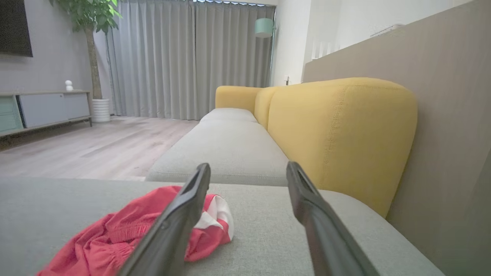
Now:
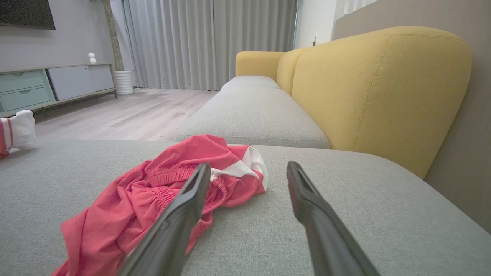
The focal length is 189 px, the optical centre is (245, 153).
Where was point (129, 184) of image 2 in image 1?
[88, 241]
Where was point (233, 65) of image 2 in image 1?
[213, 98]
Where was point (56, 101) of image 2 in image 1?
[24, 128]
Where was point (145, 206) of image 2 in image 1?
[102, 268]
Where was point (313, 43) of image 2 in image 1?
[287, 82]
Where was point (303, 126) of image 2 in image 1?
[275, 163]
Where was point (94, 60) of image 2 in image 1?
[71, 88]
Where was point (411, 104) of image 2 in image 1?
[368, 145]
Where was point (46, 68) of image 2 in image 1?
[17, 95]
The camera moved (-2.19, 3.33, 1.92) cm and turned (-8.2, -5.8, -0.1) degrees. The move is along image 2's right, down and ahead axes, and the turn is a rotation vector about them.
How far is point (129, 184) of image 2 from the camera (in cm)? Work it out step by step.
In image 1: (88, 241)
Lens distortion: too large to triangulate
Estimated depth ≈ 23.0 cm
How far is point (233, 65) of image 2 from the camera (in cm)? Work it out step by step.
In image 1: (213, 98)
Lens distortion: small
With the camera's turn undone = (213, 98) rotated by (8.2, 5.8, 0.1) degrees = (231, 68)
Parallax in y = 68 - 65 = 3 px, too small to triangulate
Estimated depth ≈ 348.3 cm
